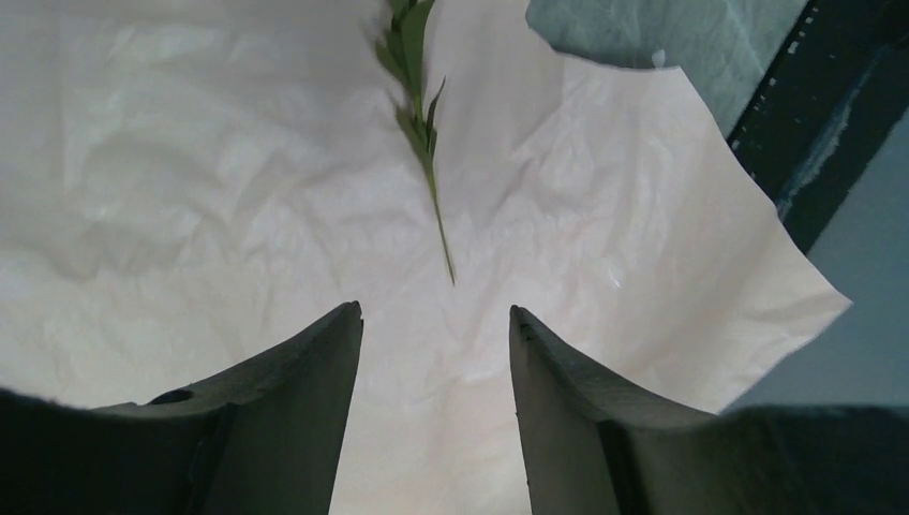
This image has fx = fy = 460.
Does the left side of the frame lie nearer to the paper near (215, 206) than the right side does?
Yes.
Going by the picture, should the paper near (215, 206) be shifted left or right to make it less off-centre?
Right.
